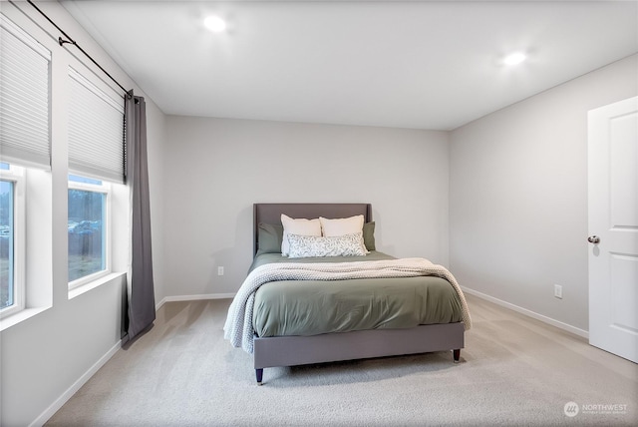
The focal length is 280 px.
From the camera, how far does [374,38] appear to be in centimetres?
203

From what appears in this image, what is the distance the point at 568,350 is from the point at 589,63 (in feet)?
7.85

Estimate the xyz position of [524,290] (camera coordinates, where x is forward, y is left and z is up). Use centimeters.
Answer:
(317, -230, -86)

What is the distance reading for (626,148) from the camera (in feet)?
7.17

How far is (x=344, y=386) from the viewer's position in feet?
6.09

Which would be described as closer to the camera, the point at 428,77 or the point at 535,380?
the point at 535,380

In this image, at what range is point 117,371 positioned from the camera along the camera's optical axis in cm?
201

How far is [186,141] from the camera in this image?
146 inches

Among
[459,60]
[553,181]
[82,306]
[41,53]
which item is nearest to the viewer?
[41,53]

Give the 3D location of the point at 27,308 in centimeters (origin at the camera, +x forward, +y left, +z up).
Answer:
(156, 160, -52)

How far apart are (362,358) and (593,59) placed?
119 inches

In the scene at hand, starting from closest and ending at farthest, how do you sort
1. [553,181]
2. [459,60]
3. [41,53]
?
[41,53], [459,60], [553,181]

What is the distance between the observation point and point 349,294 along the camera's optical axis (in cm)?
194

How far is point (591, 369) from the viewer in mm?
2031

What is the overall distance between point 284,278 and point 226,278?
2074 millimetres

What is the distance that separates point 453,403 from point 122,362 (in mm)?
2324

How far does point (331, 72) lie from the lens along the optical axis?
8.29 ft

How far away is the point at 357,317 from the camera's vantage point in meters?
1.93

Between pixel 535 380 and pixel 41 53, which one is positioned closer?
pixel 41 53

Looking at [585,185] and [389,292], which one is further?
[585,185]

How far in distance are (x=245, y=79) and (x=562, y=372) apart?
11.3 feet

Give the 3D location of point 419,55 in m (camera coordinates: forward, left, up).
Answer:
(2.25, -0.80, 1.26)

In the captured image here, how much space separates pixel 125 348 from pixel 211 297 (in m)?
1.41
